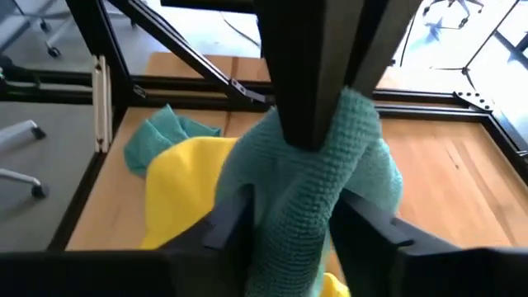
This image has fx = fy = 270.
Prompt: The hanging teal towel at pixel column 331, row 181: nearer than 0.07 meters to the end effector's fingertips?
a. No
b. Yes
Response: b

